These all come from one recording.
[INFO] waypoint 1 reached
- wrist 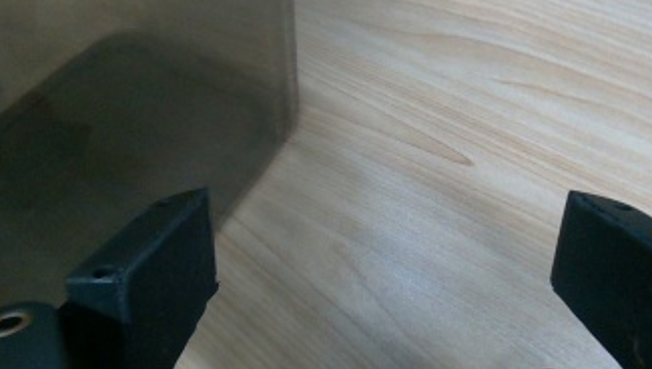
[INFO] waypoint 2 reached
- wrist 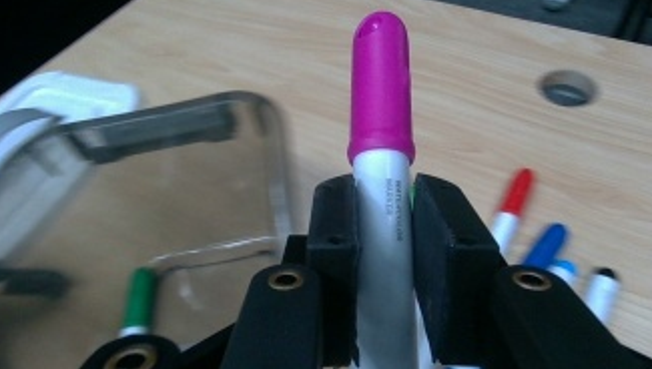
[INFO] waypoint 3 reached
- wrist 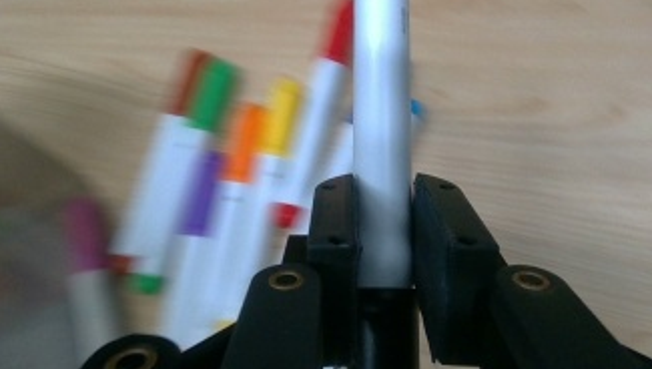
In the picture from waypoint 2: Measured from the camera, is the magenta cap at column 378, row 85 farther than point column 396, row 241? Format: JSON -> {"estimate": true}
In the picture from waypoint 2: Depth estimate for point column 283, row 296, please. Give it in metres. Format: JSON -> {"estimate_m": 0.07}
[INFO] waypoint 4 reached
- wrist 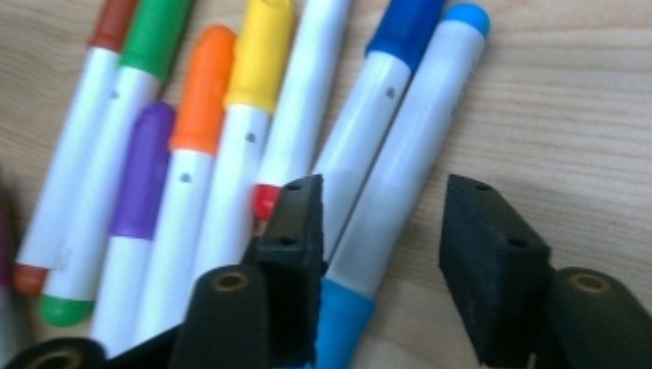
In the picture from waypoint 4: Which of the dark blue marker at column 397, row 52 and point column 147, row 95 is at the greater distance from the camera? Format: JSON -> {"estimate": "point column 147, row 95"}
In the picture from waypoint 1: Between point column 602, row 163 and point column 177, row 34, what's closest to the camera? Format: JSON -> {"estimate": "point column 602, row 163"}
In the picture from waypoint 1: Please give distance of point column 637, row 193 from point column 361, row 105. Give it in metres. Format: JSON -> {"estimate_m": 0.11}
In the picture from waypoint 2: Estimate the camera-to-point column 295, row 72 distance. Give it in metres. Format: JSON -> {"estimate_m": 0.46}
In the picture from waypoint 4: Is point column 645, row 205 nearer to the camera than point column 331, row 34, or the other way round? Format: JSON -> {"estimate": "point column 645, row 205"}
